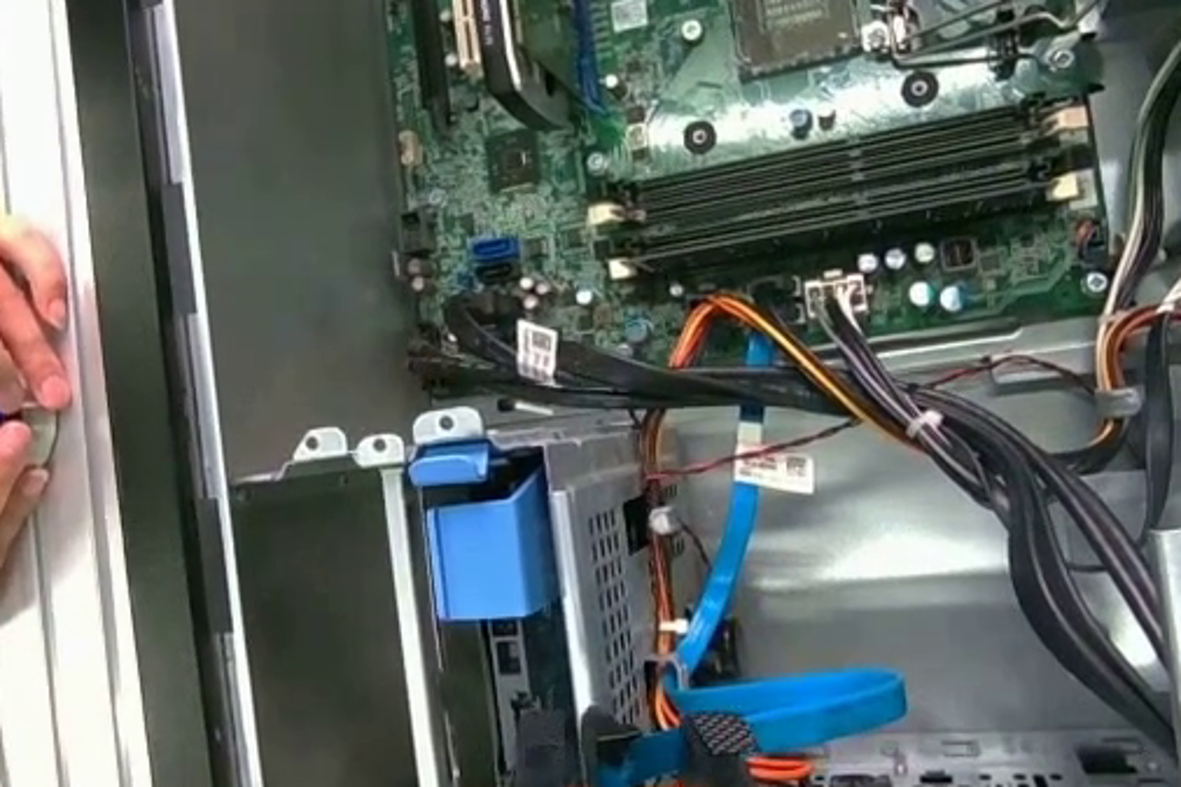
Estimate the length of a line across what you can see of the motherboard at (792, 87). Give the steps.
Physical size ≈ 25.4 cm
Endpoints: (395, 95), (1093, 82)
Size in the image = sqrt((1093 - 395)^2 + (95 - 82)^2) = 698 px
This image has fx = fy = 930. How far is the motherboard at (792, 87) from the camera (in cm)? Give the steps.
Depth = focal length * physical size / size in the image = 930 * 25.4 / 698 = 33.8 cm
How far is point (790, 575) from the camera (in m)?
0.345
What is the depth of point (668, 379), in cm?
27.4
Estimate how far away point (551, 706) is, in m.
0.215
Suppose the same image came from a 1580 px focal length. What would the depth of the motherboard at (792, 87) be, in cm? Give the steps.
Depth = focal length * physical size / size in the image = 1580 * 25.4 / 698 = 57.5 cm
